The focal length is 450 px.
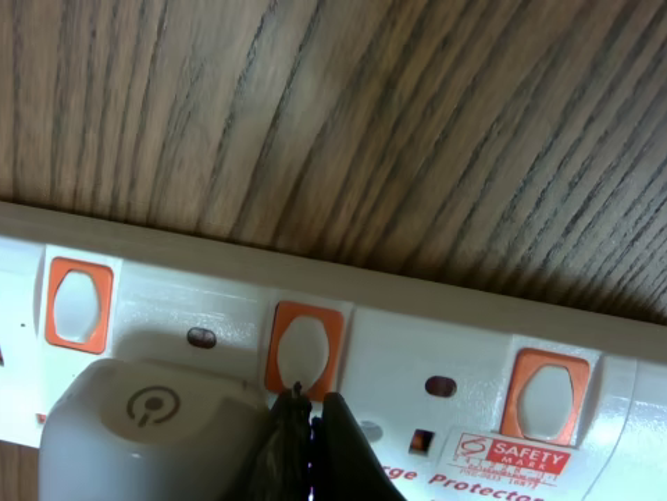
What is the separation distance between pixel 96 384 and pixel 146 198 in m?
0.050

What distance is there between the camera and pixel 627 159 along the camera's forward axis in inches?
3.94

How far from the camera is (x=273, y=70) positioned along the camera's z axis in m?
0.100

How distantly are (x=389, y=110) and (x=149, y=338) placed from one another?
0.076 m

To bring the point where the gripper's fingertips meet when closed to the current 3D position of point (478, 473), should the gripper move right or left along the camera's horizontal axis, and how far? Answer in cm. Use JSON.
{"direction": "right", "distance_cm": 3.8}

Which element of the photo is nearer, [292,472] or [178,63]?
[292,472]

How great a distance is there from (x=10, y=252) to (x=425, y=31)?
4.18 inches

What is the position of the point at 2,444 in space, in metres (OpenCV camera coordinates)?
(-0.130, 0.076, 0.172)

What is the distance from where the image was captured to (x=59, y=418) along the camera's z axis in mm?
82

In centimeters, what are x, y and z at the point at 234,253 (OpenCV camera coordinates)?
(-2.5, 0.1, 11.2)

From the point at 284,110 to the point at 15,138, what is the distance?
2.83 inches

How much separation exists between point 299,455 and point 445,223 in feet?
0.214

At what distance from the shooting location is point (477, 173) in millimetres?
105

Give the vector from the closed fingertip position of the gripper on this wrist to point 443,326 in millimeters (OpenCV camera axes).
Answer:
(27, -18, 5)

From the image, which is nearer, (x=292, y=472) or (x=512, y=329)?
(x=292, y=472)

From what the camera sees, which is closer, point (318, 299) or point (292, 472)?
point (292, 472)

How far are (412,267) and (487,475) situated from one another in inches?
2.10

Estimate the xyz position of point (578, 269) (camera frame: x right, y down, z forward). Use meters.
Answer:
(0.060, 0.005, 0.112)

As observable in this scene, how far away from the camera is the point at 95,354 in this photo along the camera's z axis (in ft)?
0.352

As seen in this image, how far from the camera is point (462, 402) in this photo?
103mm

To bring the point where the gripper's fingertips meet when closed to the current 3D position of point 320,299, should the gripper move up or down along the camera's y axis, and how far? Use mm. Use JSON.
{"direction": "up", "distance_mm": 23}

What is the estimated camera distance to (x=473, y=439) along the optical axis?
4.17 inches

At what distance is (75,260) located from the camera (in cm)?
10.3

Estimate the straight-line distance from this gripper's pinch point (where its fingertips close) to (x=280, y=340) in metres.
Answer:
0.018

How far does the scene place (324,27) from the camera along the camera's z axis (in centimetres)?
9.5
